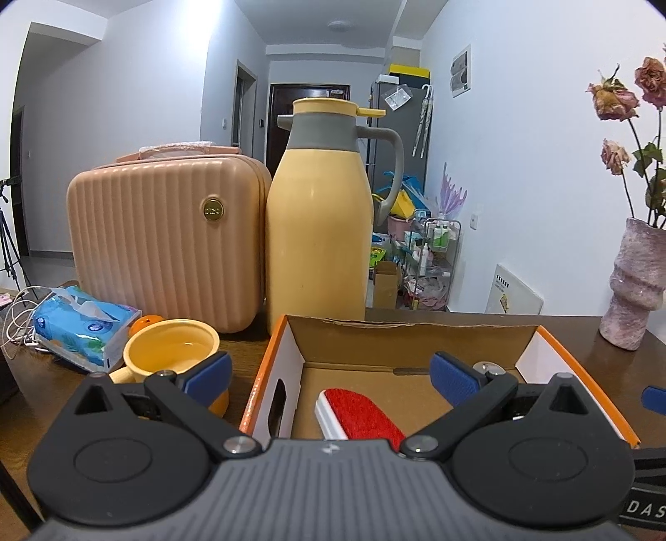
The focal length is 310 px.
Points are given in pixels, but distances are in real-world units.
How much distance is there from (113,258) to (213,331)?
8.51 inches

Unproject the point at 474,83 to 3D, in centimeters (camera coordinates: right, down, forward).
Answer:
(91.3, -124.6, 155.5)

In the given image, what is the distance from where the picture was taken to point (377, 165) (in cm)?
274.2

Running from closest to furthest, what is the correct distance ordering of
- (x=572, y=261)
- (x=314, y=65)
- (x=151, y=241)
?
(x=151, y=241) < (x=572, y=261) < (x=314, y=65)

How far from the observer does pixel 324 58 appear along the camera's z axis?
375.3 centimetres

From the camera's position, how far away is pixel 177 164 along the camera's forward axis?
1.043 ft

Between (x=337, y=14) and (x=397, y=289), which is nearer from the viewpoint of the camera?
(x=397, y=289)

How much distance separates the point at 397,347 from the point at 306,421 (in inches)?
5.42

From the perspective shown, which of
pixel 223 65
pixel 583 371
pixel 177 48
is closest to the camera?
pixel 583 371

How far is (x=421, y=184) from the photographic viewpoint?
9.092ft

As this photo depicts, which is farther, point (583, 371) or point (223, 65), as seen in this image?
point (223, 65)

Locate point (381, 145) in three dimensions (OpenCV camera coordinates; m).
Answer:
(0.463, -1.231, 2.687)

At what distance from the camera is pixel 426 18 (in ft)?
7.106

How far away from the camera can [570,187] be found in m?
0.837

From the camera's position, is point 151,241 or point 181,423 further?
point 151,241

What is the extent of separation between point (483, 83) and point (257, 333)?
1895 mm

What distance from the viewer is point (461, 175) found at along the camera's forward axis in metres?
1.888

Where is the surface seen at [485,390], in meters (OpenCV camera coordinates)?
(0.047, 0.035, 0.082)

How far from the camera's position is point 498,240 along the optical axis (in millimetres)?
1410

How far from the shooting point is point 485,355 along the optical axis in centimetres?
35.6

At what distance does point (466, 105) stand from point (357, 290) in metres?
1.970

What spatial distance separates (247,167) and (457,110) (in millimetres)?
2150

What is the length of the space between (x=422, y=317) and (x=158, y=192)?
44.0cm
